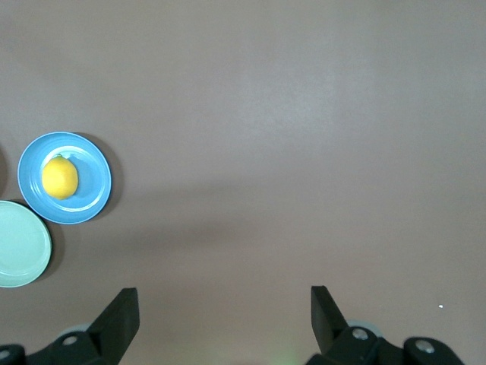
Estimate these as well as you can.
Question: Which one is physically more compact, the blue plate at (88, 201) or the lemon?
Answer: The lemon

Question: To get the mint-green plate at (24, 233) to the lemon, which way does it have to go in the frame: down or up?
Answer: Up

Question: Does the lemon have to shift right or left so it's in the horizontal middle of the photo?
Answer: Right

